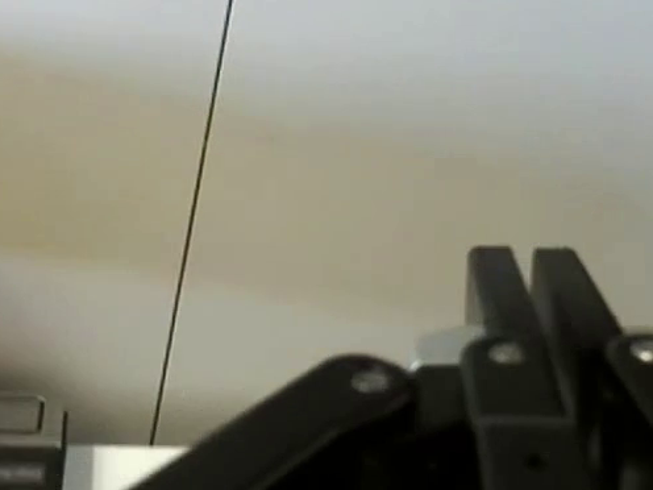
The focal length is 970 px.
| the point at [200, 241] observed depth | 503 mm. |
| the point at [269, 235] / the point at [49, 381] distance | 139 mm. |
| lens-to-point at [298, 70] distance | 475 mm. |
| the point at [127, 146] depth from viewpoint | 474 mm. |
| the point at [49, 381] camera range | 519 mm. |
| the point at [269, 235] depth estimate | 510 mm. |
